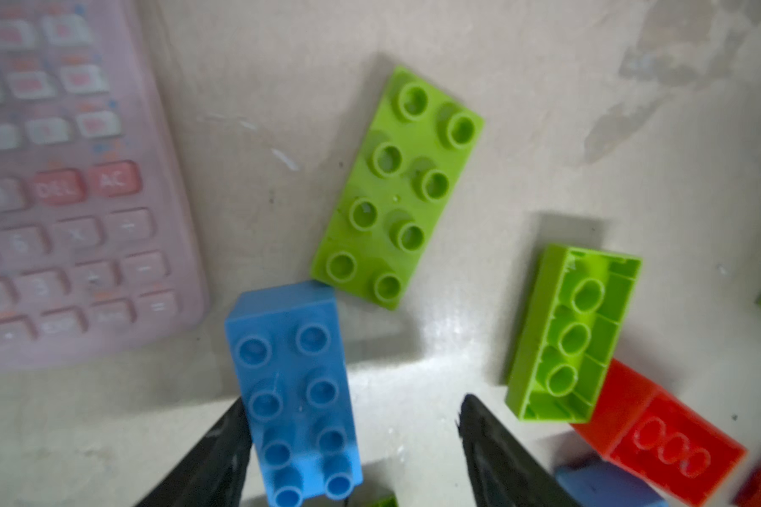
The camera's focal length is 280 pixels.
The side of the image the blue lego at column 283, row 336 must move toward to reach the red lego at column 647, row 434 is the right.
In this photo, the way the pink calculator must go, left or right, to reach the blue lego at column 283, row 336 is right.
